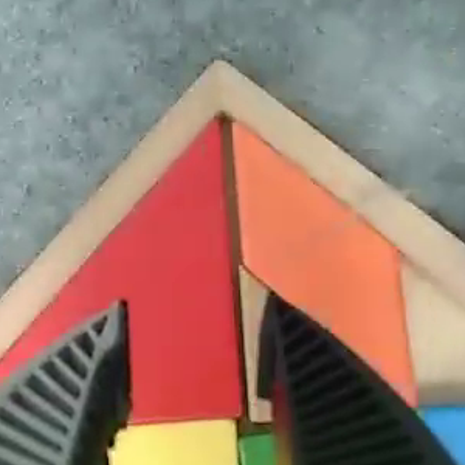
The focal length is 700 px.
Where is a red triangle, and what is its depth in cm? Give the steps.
Location: (165, 261)
Endpoints: (82, 265), (240, 405)
Apparent span = sqrt((240 - 82)**2 + (405 - 265)**2) = 211 px
Real span ~ 4.9 cm
Depth = focal length * real span / apparent span = 700 * 4.9 / 211 = 16.3 cm
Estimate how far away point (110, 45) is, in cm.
18.3
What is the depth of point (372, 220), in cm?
16.2
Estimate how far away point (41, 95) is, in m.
0.182
